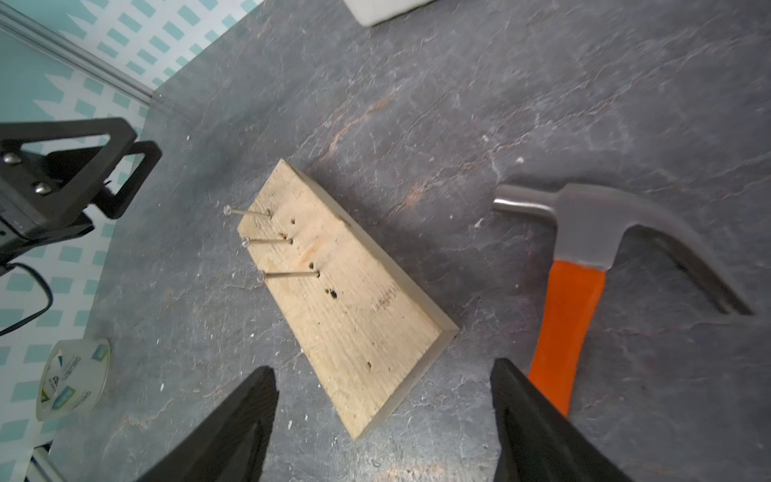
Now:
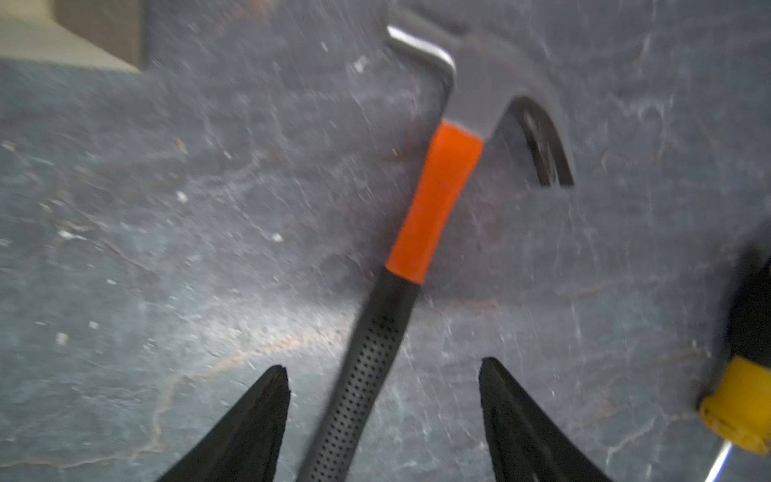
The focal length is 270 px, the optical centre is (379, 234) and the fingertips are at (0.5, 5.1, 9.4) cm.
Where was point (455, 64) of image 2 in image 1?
[555, 212]
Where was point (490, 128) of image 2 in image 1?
[610, 258]
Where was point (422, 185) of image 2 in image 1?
[547, 315]
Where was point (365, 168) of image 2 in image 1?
[492, 301]
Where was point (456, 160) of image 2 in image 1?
[578, 290]
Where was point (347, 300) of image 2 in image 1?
[488, 432]
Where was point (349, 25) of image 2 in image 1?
[468, 200]
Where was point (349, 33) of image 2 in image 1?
[468, 205]
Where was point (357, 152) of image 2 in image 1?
[483, 289]
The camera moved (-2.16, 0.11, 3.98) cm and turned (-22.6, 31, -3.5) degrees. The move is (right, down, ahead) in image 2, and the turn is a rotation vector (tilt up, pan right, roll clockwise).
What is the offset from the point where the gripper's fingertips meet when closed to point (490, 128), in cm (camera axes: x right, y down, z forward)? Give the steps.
Match in image 1: (610, 258)
Lens distortion: small
Without the rotation = (610, 258) rotated by (22.6, -31, 3.5) degrees = (428, 161)
Disparity in x = 428 - 490 = -62 px
Pixels from centre = 428 - 379 = 49 px
Depth = (focal length · move right - pixels from centre · move ahead) / disparity = (270 · (-2.16) - 49 · 3.98) / (-62) = (-583.2 - 195.02) / (-62) = -778.22 / (-62) = 12.6 cm
Right of the camera ≈ 5.2 cm
Down from the camera ≈ -4.5 cm
Offset = (right, down, depth) - fingertips = (5.2, -4.5, 12.6) - (0.5, 5.1, 9.4) = (4.7, -9.6, 3.2) cm
Would the fingertips close on that exact spot? no
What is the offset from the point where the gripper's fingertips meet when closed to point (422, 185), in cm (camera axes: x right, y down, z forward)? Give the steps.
Match in image 1: (547, 315)
Lens distortion: small
Without the rotation = (547, 315) rotated by (22.6, -31, 3.5) degrees = (378, 204)
Disparity in x = 378 - 422 = -44 px
Pixels from centre = 378 - 379 = -1 px
Depth = (focal length · move right - pixels from centre · move ahead) / disparity = (270 · (-2.16) - (-1) · 3.98) / (-44) = (-583.2 - (-3.98)) / (-44) = -579.22 / (-44) = 13.2 cm
Right of the camera ≈ 2.1 cm
Down from the camera ≈ -2.2 cm
Offset = (right, down, depth) - fingertips = (2.1, -2.2, 13.2) - (0.5, 5.1, 9.4) = (1.6, -7.3, 3.8) cm
Would the fingertips close on that exact spot? no
